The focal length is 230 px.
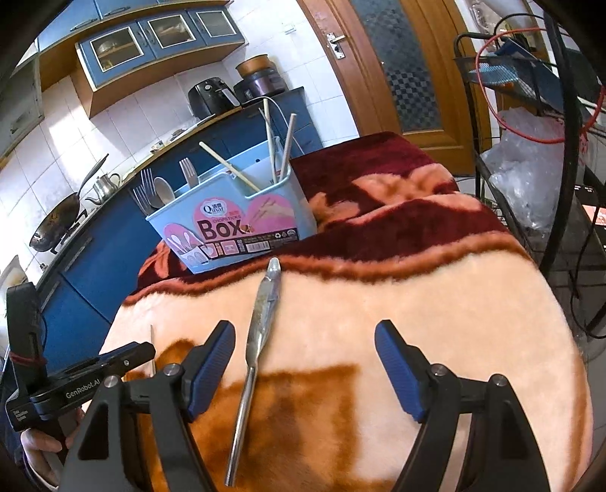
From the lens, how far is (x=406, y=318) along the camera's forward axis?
5.49 inches

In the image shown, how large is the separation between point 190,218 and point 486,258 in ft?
0.945

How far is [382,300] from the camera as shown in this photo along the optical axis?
0.157m

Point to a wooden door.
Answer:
(398,68)

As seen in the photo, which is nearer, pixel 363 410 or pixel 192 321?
pixel 363 410

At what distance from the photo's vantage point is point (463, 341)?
11.0 centimetres

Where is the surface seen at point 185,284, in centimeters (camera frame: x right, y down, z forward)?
(-16.2, 2.9, 28.8)

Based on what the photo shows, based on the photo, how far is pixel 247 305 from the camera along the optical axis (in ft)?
0.689

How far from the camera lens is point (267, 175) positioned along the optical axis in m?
0.262

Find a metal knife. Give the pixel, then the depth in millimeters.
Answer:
[257, 333], 174 millimeters

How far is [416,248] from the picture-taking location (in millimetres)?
176

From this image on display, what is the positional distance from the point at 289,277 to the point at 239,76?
1.876 metres

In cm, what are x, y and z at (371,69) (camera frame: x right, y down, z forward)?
(37.2, -106.3, 90.4)

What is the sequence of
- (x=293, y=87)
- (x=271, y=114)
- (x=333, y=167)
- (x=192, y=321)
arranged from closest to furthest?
(x=192, y=321) → (x=333, y=167) → (x=271, y=114) → (x=293, y=87)

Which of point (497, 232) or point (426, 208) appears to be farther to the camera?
point (426, 208)

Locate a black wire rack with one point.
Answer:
(555, 208)

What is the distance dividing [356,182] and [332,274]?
0.161m

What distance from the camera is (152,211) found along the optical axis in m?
0.262

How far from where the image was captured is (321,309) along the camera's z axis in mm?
174

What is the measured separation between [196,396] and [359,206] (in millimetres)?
261
